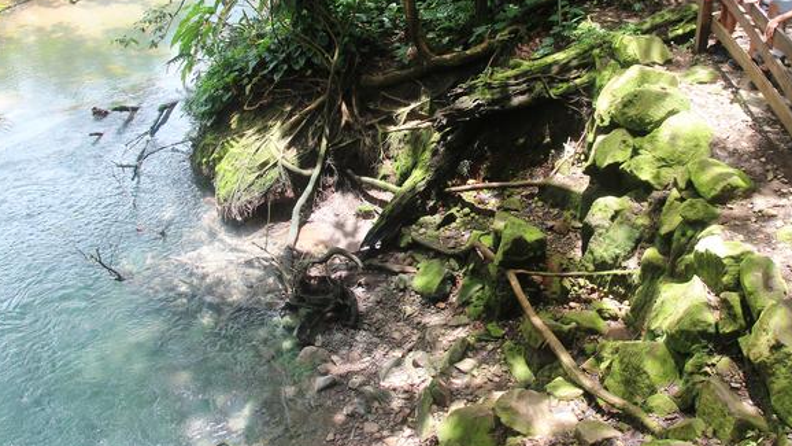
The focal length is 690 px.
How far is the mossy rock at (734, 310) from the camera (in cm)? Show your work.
Endpoints: (732, 291), (732, 334)
Actual size ≈ 24.8 cm
Size in the image = 334 - 291 = 43 px
Distance = focal length * actual size / size in the image = 690 * 24.8 / 43 = 398.0 cm
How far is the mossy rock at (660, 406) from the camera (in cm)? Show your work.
Endpoints: (643, 406), (678, 407)
Actual size ≈ 20.7 cm
Size in the image = sqrt((678 - 643)^2 + (407 - 406)^2) = 35 px
Distance = focal length * actual size / size in the image = 690 * 20.7 / 35 = 408.1 cm
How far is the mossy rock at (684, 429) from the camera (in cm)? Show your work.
Endpoints: (664, 430), (704, 435)
Actual size ≈ 21.8 cm
Size in the image = sqrt((704 - 664)^2 + (435 - 430)^2) = 40 px
Distance = focal length * actual size / size in the image = 690 * 21.8 / 40 = 376.1 cm
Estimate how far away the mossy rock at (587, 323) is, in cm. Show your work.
Endpoints: (562, 314), (607, 325)
Actual size ≈ 35.2 cm
Size in the image = sqrt((607 - 562)^2 + (325 - 314)^2) = 46 px
Distance = focal length * actual size / size in the image = 690 * 35.2 / 46 = 528.0 cm
